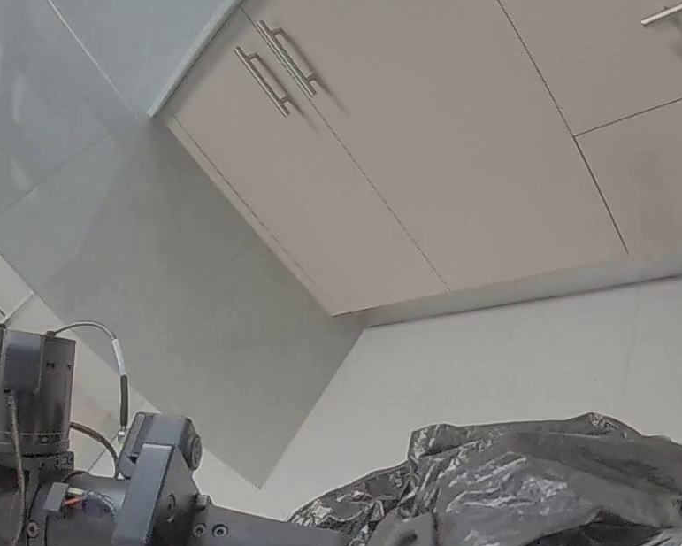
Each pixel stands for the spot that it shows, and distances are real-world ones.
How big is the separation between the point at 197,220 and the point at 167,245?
0.309 ft

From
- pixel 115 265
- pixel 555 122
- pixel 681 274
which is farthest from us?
pixel 115 265

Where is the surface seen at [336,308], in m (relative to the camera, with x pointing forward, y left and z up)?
(1.196, 0.012, -0.091)

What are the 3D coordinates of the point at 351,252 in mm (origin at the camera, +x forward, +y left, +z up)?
(1002, -23, 44)

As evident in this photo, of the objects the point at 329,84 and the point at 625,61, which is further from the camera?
the point at 329,84

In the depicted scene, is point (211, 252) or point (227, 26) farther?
point (211, 252)

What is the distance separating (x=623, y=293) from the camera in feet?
2.37

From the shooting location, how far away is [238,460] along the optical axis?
1009mm

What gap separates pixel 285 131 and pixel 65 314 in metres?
0.55

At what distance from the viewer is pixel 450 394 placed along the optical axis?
84.6cm

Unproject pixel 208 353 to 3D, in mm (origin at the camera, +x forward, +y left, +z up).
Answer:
(1021, 300, -177)

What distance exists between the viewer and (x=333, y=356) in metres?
1.22

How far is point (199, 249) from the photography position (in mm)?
1052

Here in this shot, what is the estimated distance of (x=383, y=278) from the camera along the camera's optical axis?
1005 millimetres

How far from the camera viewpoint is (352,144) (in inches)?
31.23

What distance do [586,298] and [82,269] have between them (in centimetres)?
99.2

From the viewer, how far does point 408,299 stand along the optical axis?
1011 mm

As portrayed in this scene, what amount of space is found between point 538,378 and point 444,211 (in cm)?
33.5

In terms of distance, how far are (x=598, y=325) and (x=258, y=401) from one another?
767mm

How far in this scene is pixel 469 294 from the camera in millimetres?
977

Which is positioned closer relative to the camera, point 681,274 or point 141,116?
point 681,274

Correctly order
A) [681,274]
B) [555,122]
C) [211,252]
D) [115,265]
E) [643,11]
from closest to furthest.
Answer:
[643,11] < [555,122] < [681,274] < [115,265] < [211,252]

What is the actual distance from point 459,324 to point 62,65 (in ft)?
3.48
